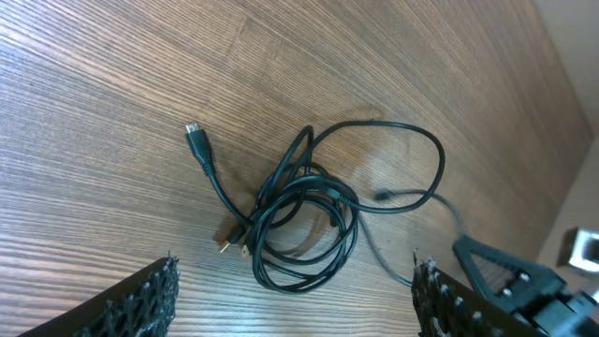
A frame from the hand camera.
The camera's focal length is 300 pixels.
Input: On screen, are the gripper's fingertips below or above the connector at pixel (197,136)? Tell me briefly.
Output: In the photo, the gripper's fingertips are below the connector at pixel (197,136).
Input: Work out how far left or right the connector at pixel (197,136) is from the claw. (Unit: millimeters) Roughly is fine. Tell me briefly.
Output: Roughly 85 mm left for the connector at pixel (197,136).
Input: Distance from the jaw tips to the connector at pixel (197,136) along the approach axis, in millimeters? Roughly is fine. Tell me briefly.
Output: 166 mm more.
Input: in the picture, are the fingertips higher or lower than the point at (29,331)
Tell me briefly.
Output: In the picture, the fingertips appear higher than the point at (29,331).
